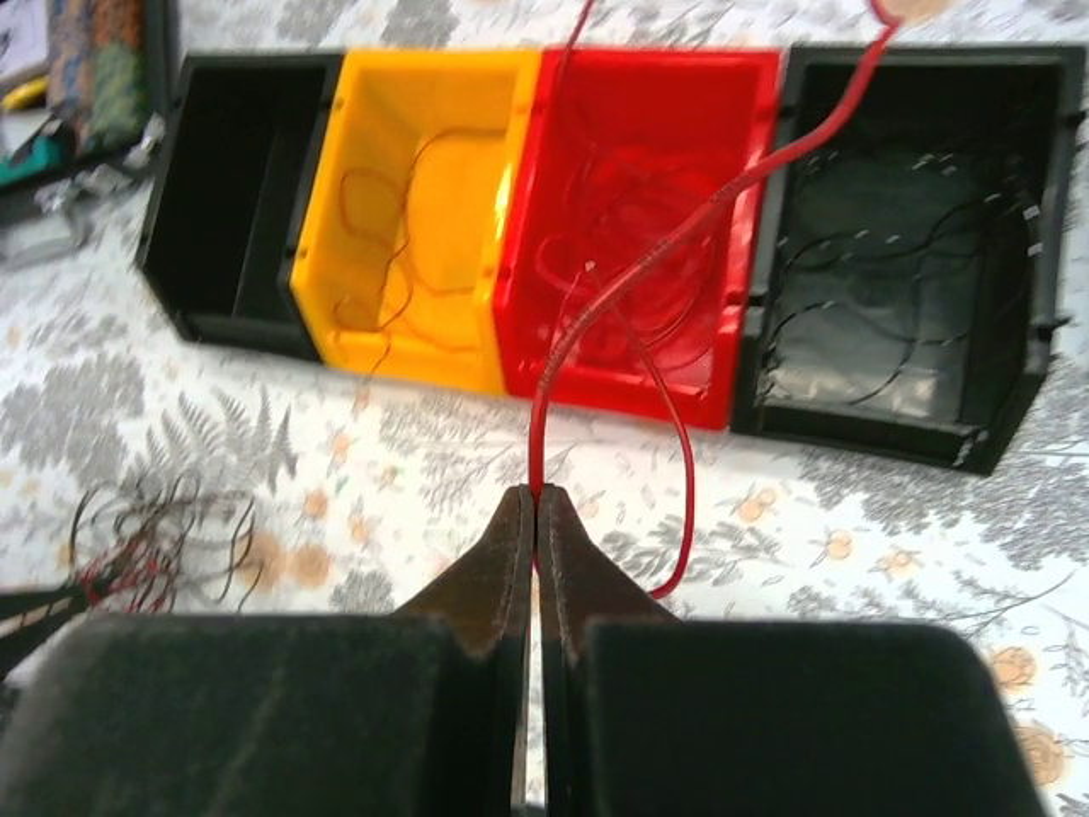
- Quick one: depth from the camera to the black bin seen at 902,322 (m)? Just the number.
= 0.346
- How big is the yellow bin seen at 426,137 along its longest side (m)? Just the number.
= 0.181
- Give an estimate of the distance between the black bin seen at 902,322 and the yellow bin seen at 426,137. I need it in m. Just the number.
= 0.313
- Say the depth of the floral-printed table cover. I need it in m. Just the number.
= 0.429
